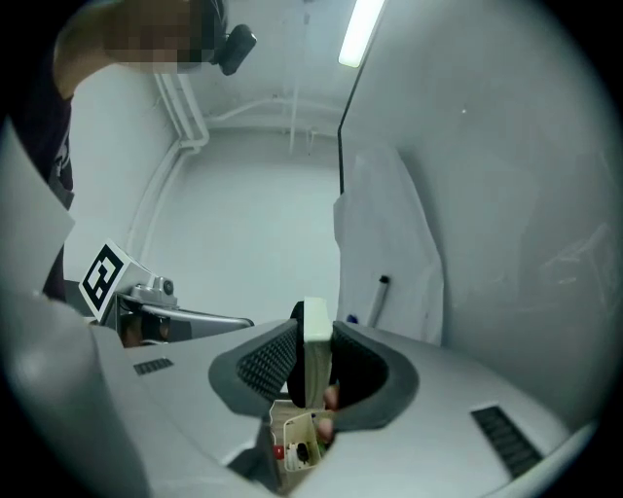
closest to cam between the surface at (x=290, y=328) and the surface at (x=179, y=290)?
Answer: The surface at (x=290, y=328).
Tell me if the surface at (x=228, y=231) is farther away than the surface at (x=334, y=132).
Answer: Nope.
Find the distance between the surface at (x=205, y=170) and the camera. (in m)
Answer: Approximately 1.60 m.
